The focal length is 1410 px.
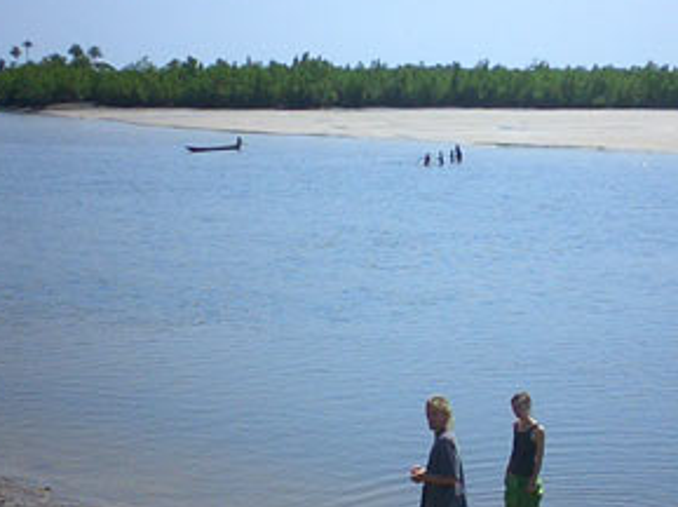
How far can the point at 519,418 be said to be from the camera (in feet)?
30.2

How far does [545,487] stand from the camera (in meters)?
11.5

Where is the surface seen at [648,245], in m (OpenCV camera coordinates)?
(6.73, -0.18, 30.14)

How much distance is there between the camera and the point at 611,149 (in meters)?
66.4

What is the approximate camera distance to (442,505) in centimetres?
779

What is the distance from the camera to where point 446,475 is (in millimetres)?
7798

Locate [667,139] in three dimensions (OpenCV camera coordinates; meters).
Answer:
(16.53, -5.74, 69.84)

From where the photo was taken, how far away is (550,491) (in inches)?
448

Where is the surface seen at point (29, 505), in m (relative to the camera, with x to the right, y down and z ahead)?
(-2.23, 1.83, 10.36)

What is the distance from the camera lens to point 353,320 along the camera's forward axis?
20.3m

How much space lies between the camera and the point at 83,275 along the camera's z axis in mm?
24791

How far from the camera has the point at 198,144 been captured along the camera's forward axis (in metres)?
76.0
